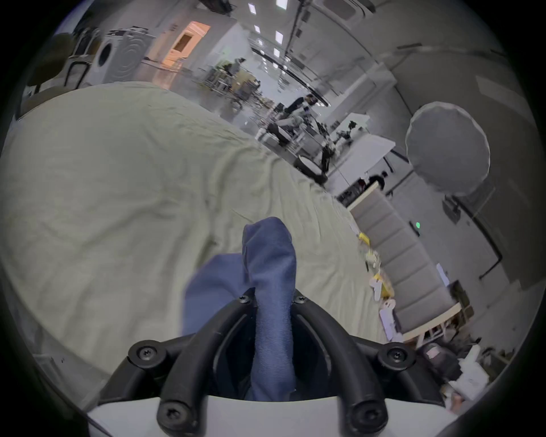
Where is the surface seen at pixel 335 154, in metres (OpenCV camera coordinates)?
(1.232, -1.262, 2.868)

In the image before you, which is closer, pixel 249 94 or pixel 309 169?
pixel 309 169

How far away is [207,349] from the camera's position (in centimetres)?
4.9

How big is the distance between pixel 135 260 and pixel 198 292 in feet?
0.35

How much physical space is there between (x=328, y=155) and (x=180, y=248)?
311.7 centimetres

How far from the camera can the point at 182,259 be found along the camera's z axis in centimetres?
22.6

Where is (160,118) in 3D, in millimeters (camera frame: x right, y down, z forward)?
(-415, -370, 423)

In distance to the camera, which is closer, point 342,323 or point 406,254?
point 342,323

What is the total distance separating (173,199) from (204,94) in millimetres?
4820

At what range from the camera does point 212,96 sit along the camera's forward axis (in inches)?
142.00

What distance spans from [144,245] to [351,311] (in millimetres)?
575

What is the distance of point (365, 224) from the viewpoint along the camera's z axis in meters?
1.17

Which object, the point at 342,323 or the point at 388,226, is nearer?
the point at 342,323

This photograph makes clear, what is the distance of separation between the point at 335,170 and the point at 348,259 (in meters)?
3.37

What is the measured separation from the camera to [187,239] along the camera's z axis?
0.26m

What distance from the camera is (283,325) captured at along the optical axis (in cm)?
7.8

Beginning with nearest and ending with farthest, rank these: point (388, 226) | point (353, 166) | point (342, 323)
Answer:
point (342, 323), point (388, 226), point (353, 166)

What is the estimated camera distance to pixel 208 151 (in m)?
0.49

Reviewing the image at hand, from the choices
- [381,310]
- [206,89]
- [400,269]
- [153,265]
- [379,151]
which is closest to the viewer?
[153,265]

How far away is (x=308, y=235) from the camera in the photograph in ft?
1.84

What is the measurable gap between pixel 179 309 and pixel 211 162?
1.373 ft

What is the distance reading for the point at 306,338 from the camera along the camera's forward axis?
69 millimetres

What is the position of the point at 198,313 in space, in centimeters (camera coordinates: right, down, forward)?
(-9.7, 12.3, 17.3)
